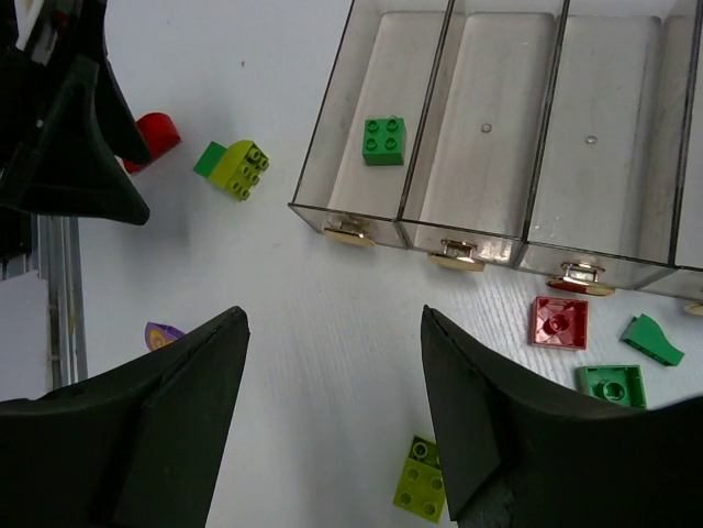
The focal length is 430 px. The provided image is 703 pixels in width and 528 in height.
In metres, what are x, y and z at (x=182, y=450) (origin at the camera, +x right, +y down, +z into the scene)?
(-0.038, 0.040, 0.095)

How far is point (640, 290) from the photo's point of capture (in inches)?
11.53

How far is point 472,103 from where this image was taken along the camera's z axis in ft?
1.169

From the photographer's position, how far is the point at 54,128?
0.739 feet

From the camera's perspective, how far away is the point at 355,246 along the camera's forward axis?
0.353 m

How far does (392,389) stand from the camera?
31.8 centimetres

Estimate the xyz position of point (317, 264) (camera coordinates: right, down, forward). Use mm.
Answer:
(-28, -5, 357)

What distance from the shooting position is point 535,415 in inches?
2.45

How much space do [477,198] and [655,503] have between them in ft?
1.023

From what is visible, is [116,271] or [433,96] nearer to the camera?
[433,96]

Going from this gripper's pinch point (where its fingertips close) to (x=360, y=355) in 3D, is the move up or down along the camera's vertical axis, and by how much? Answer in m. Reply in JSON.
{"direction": "down", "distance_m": 0.049}

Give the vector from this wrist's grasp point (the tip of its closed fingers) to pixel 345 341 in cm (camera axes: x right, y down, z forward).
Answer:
(0.1, 3.9, 18.7)

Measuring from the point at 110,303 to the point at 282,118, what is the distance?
0.237 metres

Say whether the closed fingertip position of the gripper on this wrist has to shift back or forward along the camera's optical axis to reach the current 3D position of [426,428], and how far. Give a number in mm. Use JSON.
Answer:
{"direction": "forward", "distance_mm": 157}

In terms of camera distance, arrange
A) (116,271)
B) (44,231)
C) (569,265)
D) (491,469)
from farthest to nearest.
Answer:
(44,231) > (116,271) > (569,265) > (491,469)

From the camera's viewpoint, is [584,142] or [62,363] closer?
[584,142]

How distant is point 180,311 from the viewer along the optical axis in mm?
379

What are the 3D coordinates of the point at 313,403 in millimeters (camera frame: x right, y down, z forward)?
(-29, 102, 330)

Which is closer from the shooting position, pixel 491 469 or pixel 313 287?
pixel 491 469

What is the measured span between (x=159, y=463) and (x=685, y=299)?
33.1cm

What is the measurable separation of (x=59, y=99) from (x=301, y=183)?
0.148 metres

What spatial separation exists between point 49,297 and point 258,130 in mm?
264

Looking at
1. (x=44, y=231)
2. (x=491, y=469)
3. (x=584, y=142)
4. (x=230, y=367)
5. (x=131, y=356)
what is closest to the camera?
(x=491, y=469)

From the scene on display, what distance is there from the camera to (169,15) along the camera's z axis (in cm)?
47.4

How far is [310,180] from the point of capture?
32.4 cm

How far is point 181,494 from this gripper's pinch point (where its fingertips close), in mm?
71

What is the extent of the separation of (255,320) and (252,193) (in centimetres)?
11.7
